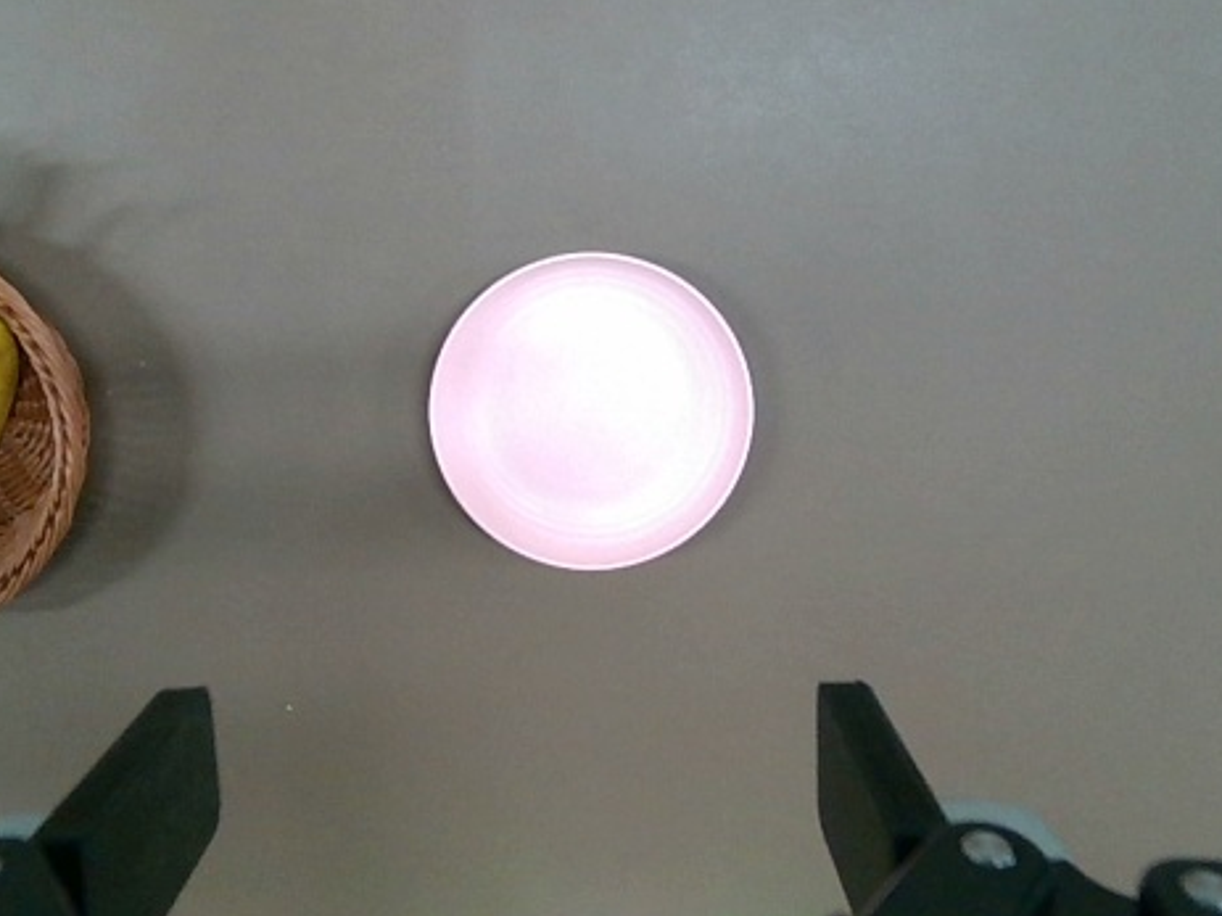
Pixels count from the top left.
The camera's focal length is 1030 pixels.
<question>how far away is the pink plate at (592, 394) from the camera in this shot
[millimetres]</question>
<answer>Estimated at 631 mm.</answer>
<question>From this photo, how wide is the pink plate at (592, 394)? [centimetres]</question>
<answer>The pink plate at (592, 394): about 19.5 cm.</answer>
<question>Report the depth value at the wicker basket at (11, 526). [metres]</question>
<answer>0.639 m.</answer>
